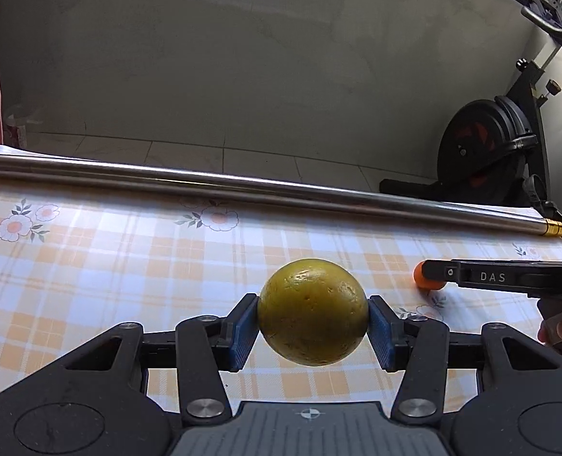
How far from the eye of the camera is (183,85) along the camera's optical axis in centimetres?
123.8

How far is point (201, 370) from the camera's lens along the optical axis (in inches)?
3.03

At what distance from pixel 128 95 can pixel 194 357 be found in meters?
1.383

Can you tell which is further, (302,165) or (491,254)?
(302,165)

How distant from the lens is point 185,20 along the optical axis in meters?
1.076

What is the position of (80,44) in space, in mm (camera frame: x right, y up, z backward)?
(-760, 665, -1058)

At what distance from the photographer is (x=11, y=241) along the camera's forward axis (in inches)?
10.46

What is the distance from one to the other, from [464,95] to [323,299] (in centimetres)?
157.5

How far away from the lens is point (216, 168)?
4.294ft

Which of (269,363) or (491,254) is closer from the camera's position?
(269,363)

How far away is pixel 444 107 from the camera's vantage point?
4.545ft

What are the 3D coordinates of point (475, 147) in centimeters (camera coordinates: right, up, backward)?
(72.2, 30.2, -118.2)

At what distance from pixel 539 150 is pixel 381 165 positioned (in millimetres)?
743

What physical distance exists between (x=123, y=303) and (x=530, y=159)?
1202 mm

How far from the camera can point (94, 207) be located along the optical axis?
328 millimetres

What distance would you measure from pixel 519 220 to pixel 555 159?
96.1 centimetres

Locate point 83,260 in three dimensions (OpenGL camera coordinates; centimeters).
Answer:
(-17.1, -2.9, -27.7)

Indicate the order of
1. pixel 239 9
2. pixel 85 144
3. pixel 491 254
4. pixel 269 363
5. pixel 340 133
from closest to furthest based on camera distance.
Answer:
1. pixel 269 363
2. pixel 491 254
3. pixel 239 9
4. pixel 85 144
5. pixel 340 133

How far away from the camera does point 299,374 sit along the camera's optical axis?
0.248 metres

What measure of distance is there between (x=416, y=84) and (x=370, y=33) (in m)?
0.297

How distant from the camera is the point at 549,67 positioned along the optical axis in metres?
1.069

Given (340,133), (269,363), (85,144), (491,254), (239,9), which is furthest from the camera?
(340,133)

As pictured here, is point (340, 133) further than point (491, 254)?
Yes
